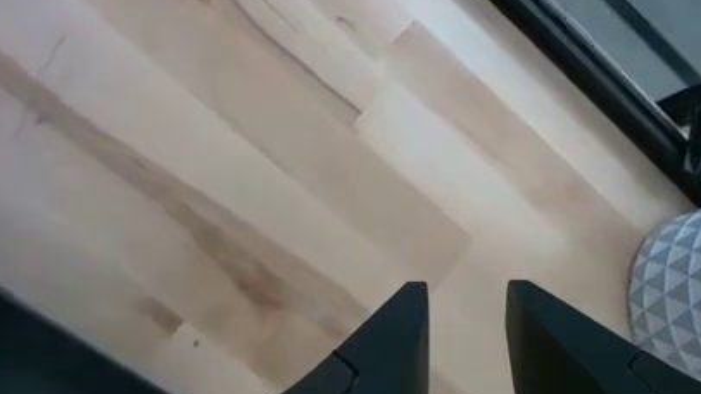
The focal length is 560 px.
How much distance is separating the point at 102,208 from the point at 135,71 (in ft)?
0.23

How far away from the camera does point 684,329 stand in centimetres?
30.1

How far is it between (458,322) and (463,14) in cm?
19.8

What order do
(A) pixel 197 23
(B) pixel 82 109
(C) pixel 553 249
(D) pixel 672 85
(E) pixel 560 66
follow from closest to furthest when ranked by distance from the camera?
(B) pixel 82 109
(A) pixel 197 23
(C) pixel 553 249
(E) pixel 560 66
(D) pixel 672 85

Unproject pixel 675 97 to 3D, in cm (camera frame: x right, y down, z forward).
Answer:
(24.8, -7.6, 40.1)

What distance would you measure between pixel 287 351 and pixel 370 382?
23.2 cm

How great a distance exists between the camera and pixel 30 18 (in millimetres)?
293

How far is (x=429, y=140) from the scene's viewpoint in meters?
0.34

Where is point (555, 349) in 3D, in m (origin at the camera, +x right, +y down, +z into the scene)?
(0.029, 0.022, 0.075)

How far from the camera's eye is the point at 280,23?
1.079ft

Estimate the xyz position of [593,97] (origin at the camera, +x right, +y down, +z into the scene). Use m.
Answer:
(0.169, -0.070, 0.376)

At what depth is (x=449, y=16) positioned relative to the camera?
0.36 metres

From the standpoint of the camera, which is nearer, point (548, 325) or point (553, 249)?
point (548, 325)

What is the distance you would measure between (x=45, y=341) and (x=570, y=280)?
28.3 cm

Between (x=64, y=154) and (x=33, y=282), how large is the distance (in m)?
0.06

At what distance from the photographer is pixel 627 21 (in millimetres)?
1608

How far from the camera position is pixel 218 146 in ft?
0.99

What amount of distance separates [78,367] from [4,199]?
0.08 m

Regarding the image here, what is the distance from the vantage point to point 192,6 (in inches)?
12.50

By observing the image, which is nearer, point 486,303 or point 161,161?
point 161,161

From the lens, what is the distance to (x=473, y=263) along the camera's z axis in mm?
328

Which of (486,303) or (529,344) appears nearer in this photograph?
(529,344)

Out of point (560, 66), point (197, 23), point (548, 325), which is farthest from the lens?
point (560, 66)
